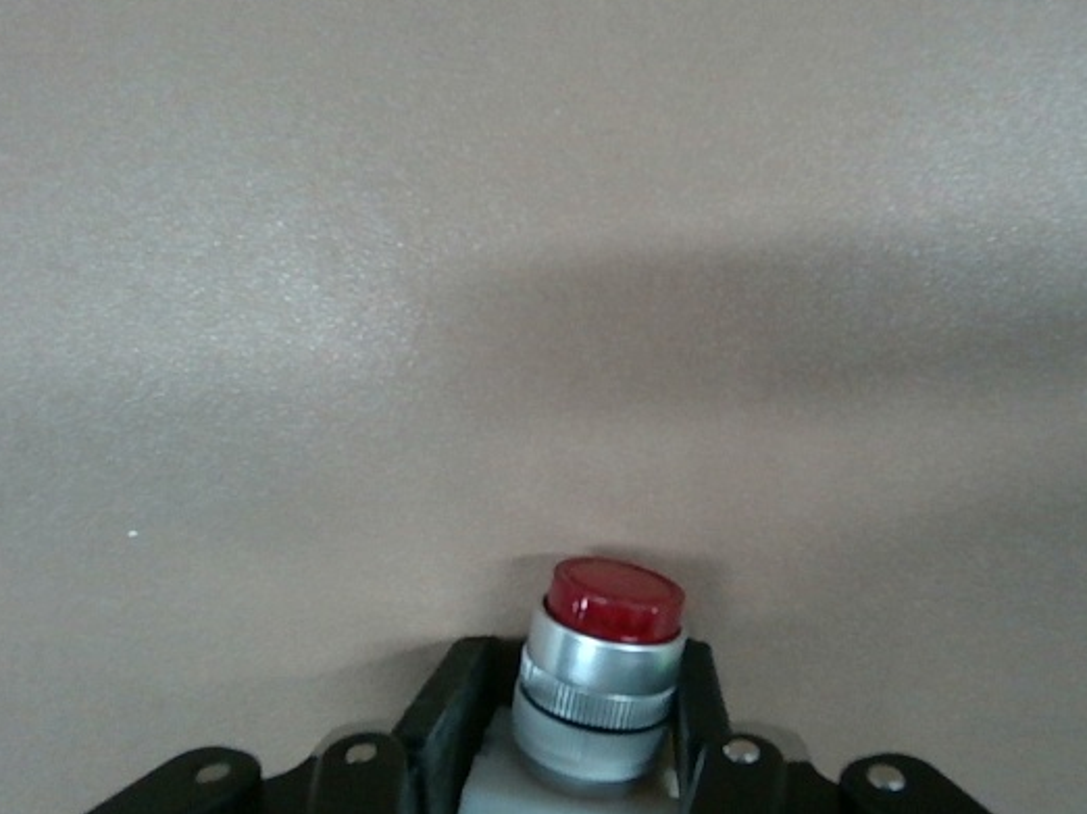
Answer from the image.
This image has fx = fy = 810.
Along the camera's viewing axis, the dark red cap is 0.133 meters out.
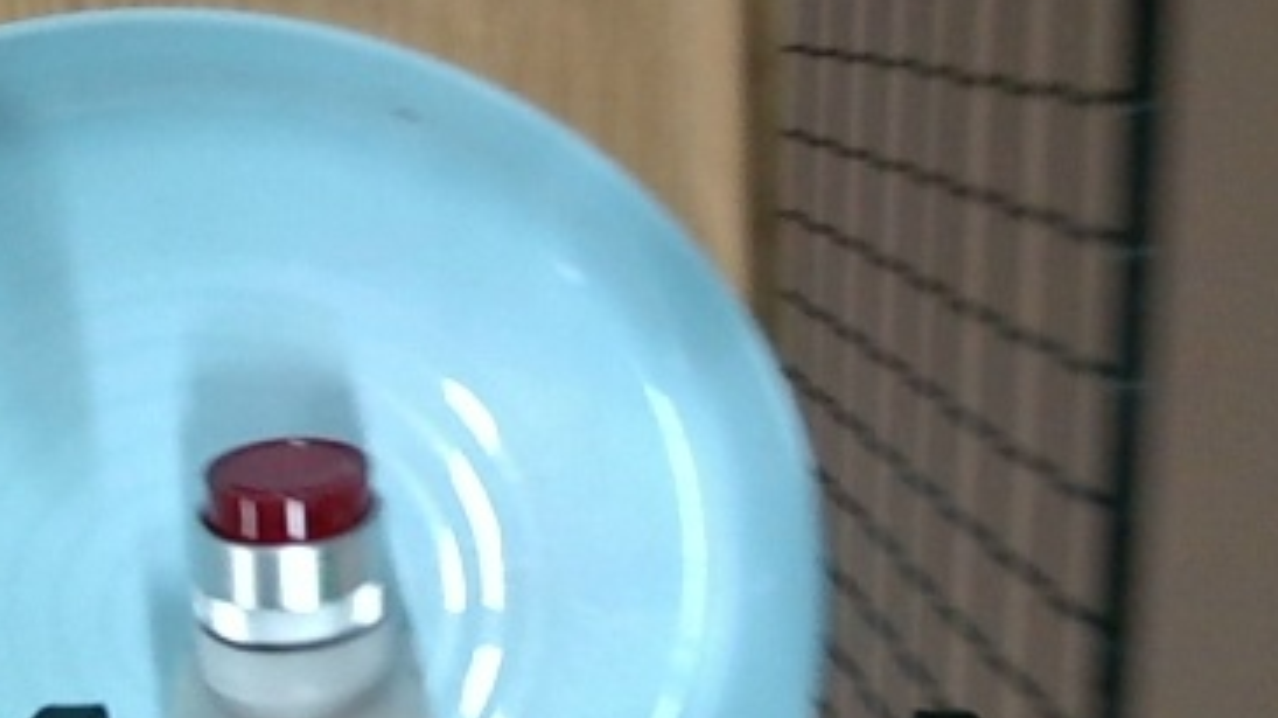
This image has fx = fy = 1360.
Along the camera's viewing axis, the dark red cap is 0.185 meters out.
